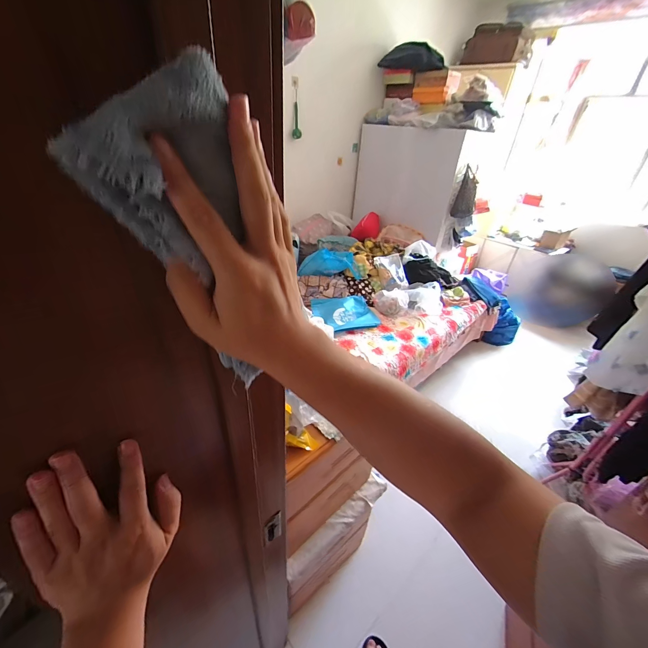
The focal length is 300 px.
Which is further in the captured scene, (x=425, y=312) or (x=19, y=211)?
(x=425, y=312)

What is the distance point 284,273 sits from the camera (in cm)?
23.2

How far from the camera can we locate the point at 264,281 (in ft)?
0.700

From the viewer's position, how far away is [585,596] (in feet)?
0.659

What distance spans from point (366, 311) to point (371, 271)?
1.177 ft

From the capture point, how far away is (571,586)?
0.681 ft

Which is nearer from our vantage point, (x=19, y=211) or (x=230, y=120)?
(x=230, y=120)

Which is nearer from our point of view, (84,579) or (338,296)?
(84,579)

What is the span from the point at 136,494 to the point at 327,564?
1208mm

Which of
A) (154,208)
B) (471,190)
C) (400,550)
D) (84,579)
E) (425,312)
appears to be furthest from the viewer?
(471,190)

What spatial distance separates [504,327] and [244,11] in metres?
2.843

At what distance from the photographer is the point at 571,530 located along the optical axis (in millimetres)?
227

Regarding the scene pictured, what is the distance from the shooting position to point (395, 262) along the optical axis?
88.57 inches

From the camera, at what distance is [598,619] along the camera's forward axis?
19.3cm

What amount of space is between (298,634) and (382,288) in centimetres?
186.0

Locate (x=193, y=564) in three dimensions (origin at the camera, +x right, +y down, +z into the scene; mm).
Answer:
(-652, 1202, 1515)

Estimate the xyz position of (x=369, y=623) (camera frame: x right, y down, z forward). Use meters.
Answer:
(0.165, 1.081, 1.093)

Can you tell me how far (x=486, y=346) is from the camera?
2603mm

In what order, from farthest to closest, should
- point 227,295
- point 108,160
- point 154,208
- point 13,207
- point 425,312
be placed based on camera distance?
point 425,312 → point 13,207 → point 227,295 → point 154,208 → point 108,160

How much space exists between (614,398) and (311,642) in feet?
4.712

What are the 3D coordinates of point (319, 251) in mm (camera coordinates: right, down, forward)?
(-32, -511, 2143)

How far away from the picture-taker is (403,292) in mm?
2075

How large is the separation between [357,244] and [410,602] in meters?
2.068
